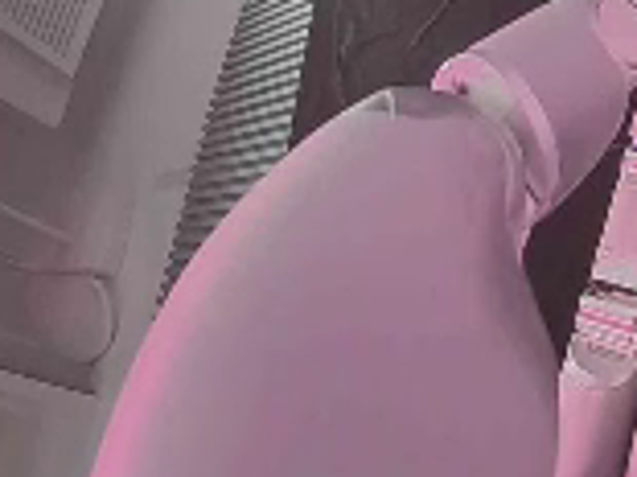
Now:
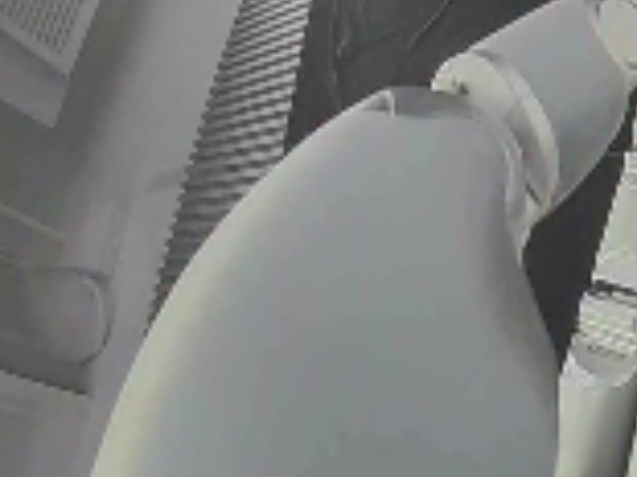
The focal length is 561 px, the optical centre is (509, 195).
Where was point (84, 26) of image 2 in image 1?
[87, 27]
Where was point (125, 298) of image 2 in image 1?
[130, 298]
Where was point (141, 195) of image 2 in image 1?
[146, 195]
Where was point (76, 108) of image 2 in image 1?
[80, 110]
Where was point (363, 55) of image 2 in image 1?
[367, 51]
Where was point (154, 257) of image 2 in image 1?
[159, 256]
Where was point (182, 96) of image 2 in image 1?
[187, 96]
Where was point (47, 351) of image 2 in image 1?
[53, 352]
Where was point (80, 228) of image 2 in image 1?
[85, 228]
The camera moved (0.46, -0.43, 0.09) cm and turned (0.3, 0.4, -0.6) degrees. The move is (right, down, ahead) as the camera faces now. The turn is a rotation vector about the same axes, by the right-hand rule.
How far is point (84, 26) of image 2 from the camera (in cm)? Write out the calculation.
Same point in image 1: (87, 27)
Lens distortion: too large to triangulate
Depth by eye ≈ 146.5 cm
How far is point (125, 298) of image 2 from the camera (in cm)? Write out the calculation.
Same point in image 1: (130, 298)
Lens distortion: too large to triangulate
Depth by eye ≈ 126.8 cm
